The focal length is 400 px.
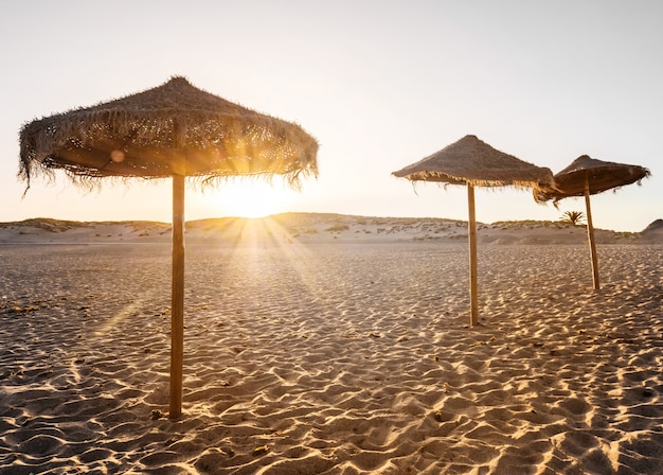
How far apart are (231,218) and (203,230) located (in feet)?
59.8

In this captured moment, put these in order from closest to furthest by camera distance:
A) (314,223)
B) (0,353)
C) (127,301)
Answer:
(0,353) < (127,301) < (314,223)

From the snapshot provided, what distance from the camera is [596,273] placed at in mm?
10281

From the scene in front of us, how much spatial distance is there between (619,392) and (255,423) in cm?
382

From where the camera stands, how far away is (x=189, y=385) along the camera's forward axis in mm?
4762

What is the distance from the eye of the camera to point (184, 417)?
3.98 m

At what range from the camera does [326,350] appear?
6047 millimetres

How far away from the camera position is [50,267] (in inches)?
738

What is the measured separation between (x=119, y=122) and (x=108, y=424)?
2838 millimetres

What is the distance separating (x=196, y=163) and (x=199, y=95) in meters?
1.30

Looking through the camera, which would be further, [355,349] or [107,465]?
[355,349]

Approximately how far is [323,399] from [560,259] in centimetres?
1792

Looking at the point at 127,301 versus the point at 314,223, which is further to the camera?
the point at 314,223

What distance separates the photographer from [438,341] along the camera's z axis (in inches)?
250

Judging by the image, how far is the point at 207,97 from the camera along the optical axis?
367cm

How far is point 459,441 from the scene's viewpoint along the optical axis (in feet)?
11.3

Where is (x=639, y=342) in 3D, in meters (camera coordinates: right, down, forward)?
(4.51, 1.54, 5.84)

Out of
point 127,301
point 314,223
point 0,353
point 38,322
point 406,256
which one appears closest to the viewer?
point 0,353

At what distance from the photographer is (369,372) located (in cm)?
514

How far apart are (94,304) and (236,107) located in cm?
860

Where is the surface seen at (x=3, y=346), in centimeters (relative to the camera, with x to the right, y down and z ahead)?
(-529, 175, 644)

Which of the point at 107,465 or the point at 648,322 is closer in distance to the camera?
the point at 107,465

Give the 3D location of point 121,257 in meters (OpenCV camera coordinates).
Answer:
(-13.55, 1.26, 25.70)
